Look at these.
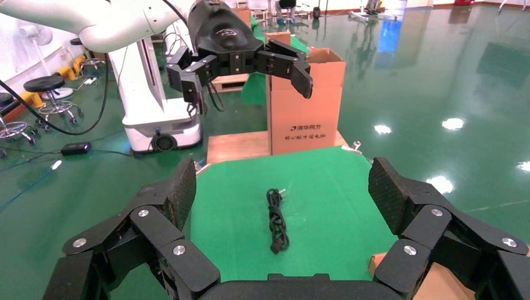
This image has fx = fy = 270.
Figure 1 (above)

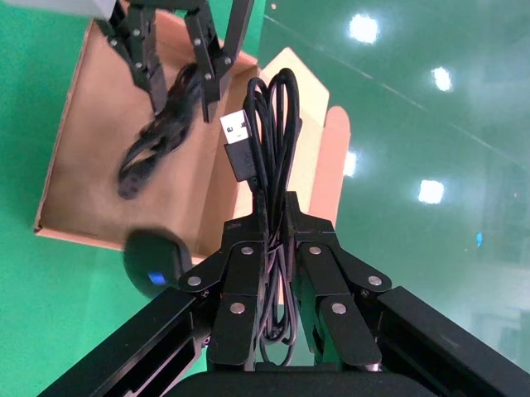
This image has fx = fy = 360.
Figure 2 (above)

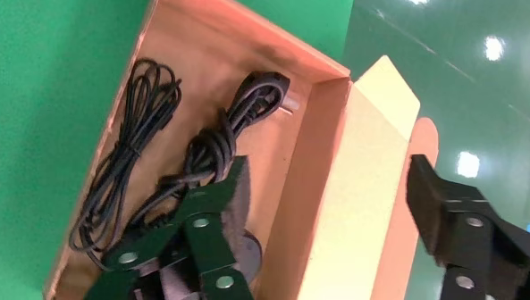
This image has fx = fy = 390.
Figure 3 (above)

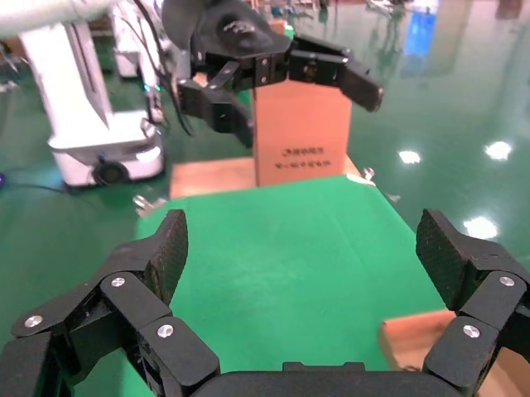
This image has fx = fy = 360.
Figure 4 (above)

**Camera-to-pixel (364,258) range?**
Looks like 28.8 in.

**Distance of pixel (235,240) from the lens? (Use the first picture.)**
Maybe 27.1 in.

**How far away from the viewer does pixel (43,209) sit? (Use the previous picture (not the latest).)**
Maybe 11.4 in.

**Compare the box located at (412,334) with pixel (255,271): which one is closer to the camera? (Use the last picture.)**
The nearer one is the box located at (412,334).

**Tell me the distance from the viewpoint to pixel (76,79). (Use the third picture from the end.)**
I'd say 13.5 in.

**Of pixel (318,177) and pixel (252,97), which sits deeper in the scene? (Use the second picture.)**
Pixel (318,177) sits farther back.

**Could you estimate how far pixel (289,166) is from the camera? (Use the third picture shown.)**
Looks like 15.7 in.

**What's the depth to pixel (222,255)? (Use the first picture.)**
Pixel (222,255) sits about 25.8 in away.

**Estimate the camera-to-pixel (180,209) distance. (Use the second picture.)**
Roughly 16.8 in from the viewpoint.

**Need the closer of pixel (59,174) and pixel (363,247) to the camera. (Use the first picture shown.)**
Pixel (363,247), I think.

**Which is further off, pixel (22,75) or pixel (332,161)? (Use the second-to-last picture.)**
Farther: pixel (332,161)

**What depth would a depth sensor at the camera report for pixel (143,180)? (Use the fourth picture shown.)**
Maybe 81.6 in.

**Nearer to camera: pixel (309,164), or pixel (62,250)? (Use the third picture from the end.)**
The closer one is pixel (62,250).

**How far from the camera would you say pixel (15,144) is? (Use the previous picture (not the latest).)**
The camera is 11.1 in from pixel (15,144).

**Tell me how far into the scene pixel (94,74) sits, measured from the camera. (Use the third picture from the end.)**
Somewhere near 14.6 in.

